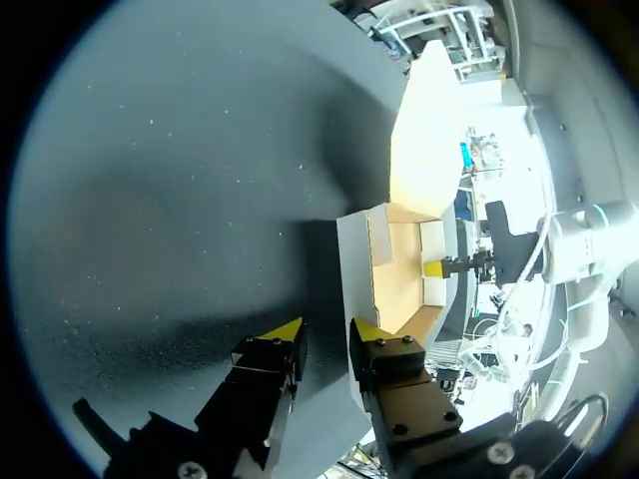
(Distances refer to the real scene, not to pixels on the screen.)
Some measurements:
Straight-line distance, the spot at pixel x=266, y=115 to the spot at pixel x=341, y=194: 8.9 cm.
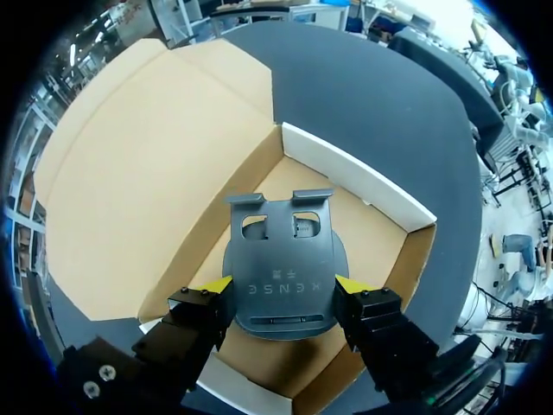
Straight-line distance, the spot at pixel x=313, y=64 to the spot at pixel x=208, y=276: 34.0 cm.
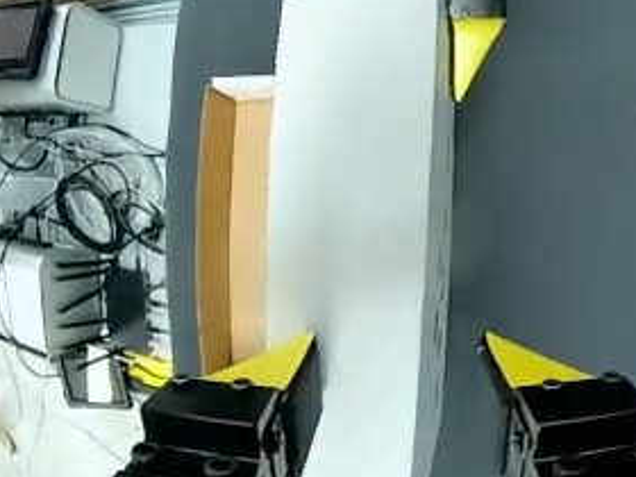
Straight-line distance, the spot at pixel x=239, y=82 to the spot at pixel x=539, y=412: 26.2 cm.
